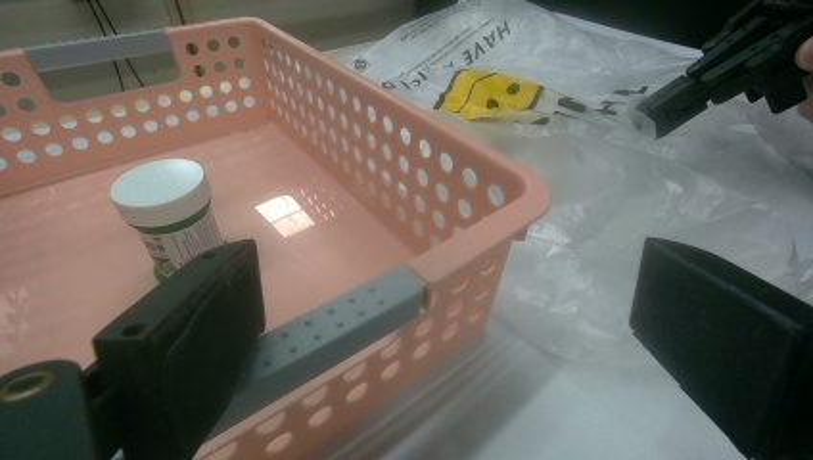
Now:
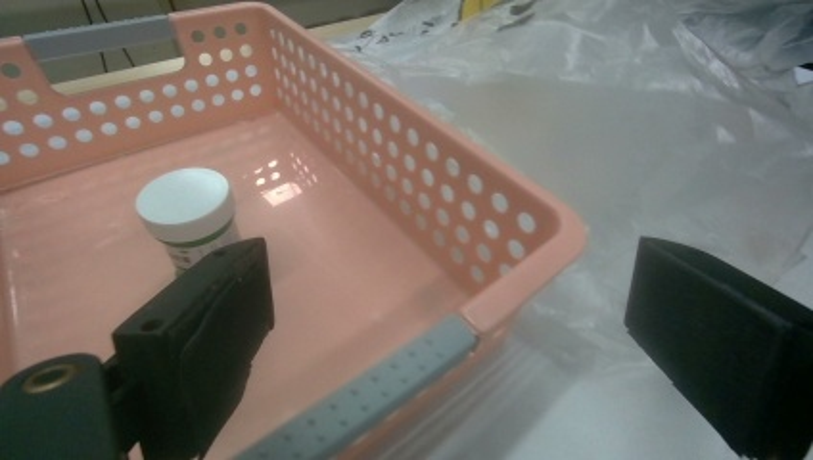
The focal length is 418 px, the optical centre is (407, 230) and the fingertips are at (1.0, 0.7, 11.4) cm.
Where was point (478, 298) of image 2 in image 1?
[428, 252]
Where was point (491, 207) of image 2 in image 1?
[462, 185]
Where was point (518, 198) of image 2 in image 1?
[486, 170]
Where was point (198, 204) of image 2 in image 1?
[172, 188]
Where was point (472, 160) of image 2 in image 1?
[442, 138]
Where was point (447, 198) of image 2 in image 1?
[422, 182]
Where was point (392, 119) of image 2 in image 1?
[368, 110]
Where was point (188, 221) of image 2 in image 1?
[160, 204]
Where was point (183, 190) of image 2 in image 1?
[158, 176]
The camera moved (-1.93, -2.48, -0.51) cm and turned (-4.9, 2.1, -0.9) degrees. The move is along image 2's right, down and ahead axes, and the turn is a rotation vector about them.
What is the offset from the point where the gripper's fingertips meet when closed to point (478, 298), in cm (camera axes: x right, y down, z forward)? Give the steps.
Same point in image 1: (428, 252)
Lens distortion: small
Without the rotation = (428, 252) rotated by (4.9, -2.1, 0.9) degrees = (413, 216)
Shift in y = 216 - 298 = -82 px
Pixels from centre = 216 - 230 = -14 px
Depth = (focal length * move down - pixels from centre * move ahead) / shift = (418 * (-2.48) - (-14) * (-0.51)) / (-82) = (-1036.64 - 7.14) / (-82) = -1043.78 / (-82) = 12.7 cm
Right of the camera = (x - centre x) * depth / focal length = (478 - 407) * 12.7 / 418 = 2.2 cm
Down from the camera = (y - centre y) * depth / focal length = (298 - 230) * 12.7 / 418 = 2.1 cm
From the fingertips = (right, down, depth) - fingertips = (2.2, 2.1, 12.7) - (1.0, 0.7, 11.4) = (1.2, 1.4, 1.3) cm
Is that point where the fingertips would close? maybe
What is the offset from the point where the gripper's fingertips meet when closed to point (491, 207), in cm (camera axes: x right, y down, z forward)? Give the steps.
Same point in image 1: (462, 185)
Lens distortion: small
Without the rotation = (462, 185) rotated by (4.9, -2.1, 0.9) degrees = (448, 149)
Shift in y = 149 - 207 = -58 px
Pixels from centre = 149 - 230 = -81 px
Depth = (focal length * move down - pixels from centre * move ahead) / shift = (418 * (-2.48) - (-81) * (-0.51)) / (-58) = (-1036.64 - 41.31) / (-58) = -1077.95 / (-58) = 18.6 cm
Right of the camera = (x - centre x) * depth / focal length = (491 - 407) * 18.6 / 418 = 3.7 cm
Down from the camera = (y - centre y) * depth / focal length = (207 - 230) * 18.6 / 418 = -1.0 cm
From the fingertips = (right, down, depth) - fingertips = (3.7, -1.0, 18.6) - (1.0, 0.7, 11.4) = (2.7, -1.7, 7.2) cm
Is that point where the fingertips would close? no
